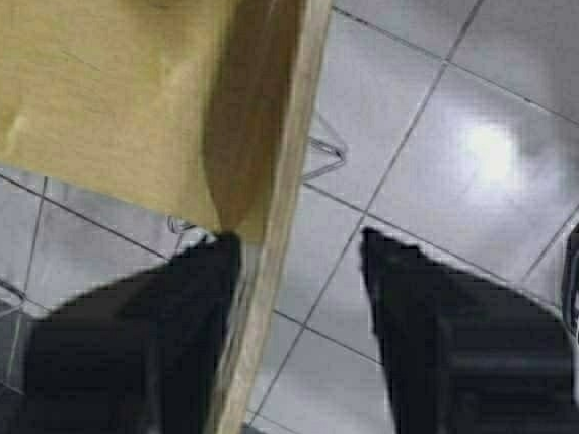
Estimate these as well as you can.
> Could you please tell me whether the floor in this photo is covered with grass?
No, the floor is covered with pale tiles.
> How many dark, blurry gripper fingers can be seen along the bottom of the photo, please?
Two gripper fingers.
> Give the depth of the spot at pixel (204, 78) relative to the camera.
651 mm
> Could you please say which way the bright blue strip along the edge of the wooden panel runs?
The strip along the panel's edge is actually a pale wood colour rather than bright blue, and it runs from the top down toward the lower left.
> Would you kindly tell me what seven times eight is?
Seven times eight is fifty-six.
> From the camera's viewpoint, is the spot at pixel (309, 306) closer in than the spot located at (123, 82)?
no
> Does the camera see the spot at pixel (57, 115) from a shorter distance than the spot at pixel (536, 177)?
yes
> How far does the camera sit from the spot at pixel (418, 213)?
1091 mm
